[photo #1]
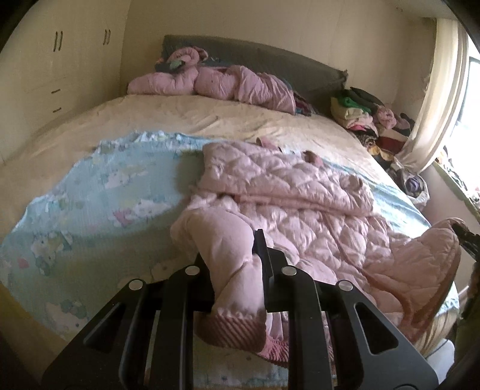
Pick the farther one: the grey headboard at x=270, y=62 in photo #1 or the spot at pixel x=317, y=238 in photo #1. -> The grey headboard at x=270, y=62 in photo #1.
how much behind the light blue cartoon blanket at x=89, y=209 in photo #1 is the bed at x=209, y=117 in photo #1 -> 576 mm.
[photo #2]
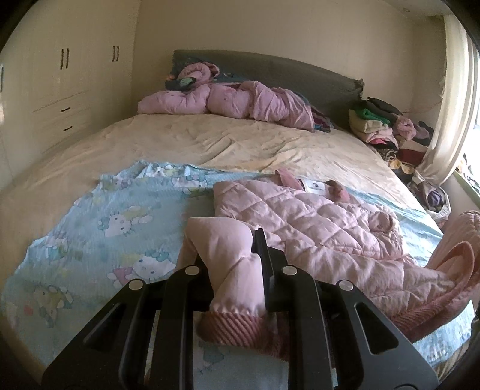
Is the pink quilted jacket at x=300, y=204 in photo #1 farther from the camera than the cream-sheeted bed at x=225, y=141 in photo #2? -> No.
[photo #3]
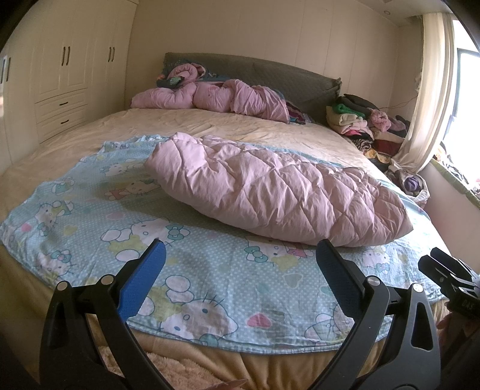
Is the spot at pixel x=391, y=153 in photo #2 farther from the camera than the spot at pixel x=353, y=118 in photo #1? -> No.
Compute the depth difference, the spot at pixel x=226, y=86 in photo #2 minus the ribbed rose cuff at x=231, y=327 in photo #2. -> 1174 mm.
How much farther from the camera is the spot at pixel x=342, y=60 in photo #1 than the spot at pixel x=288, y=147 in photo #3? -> 738 mm.
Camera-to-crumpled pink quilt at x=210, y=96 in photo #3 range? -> 1314 mm.
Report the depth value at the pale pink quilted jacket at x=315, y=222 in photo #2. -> 308 mm.
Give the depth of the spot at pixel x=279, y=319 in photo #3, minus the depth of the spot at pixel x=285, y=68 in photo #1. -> -1412 mm.
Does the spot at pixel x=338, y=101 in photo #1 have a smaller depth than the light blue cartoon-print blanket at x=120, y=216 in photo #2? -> No.
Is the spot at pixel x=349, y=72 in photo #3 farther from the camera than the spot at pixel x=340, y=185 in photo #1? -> Yes.
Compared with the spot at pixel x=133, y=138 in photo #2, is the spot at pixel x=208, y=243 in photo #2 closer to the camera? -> Yes.
